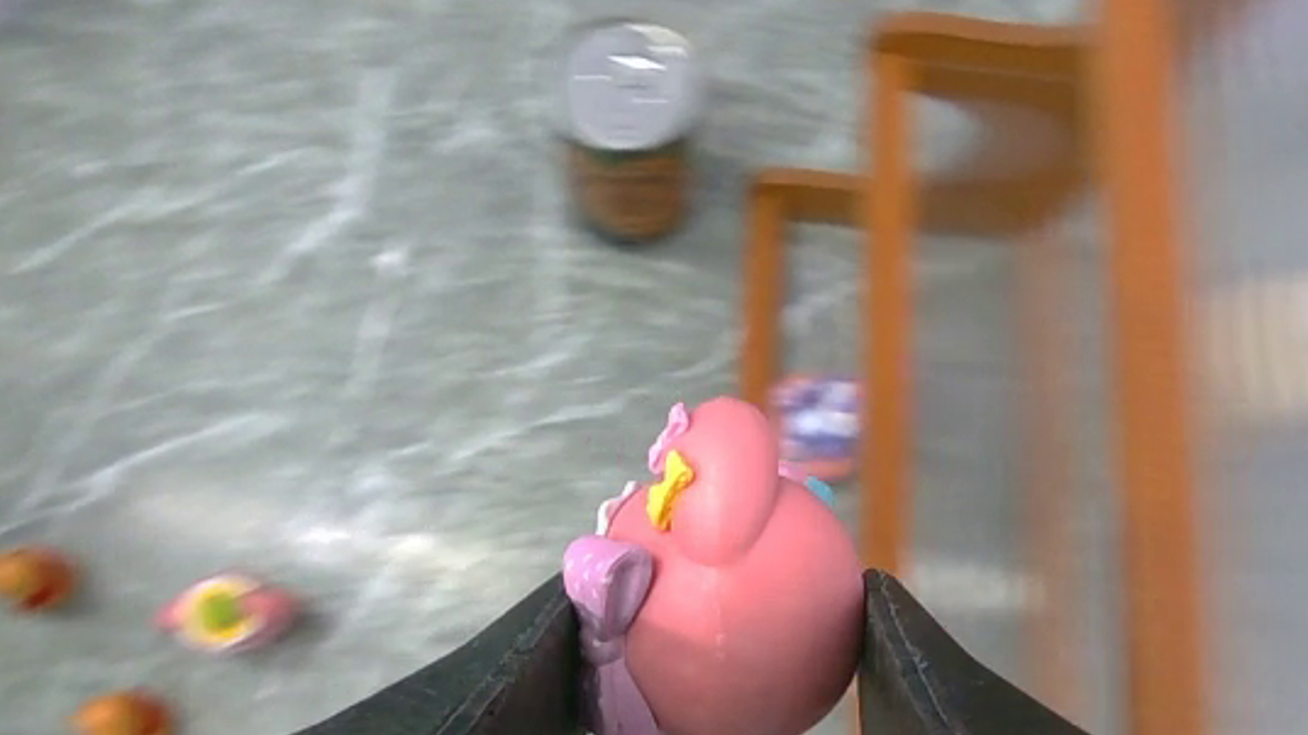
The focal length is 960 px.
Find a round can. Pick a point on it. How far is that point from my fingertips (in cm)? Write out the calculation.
Where the fingertips would meet: at (723, 596), depth: about 14.9 cm
Round can: at (633, 79), depth: about 46.9 cm
Ahead = object depth - fingertip depth = 46.9 - 14.9 = 32.0 cm
Right of the fingertips: about -5.6 cm
Down from the fingertips: about -21.3 cm
Straight-line distance = sqrt(ahead^2 + right^2 + down^2) = sqrt(32.0^2 + (-5.6)^2 + (-21.3)^2) = 38.8 cm
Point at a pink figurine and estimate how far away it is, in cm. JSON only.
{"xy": [716, 589], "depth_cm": 12.7}
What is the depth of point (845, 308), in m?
0.57
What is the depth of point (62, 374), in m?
0.51
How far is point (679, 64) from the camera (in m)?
0.47
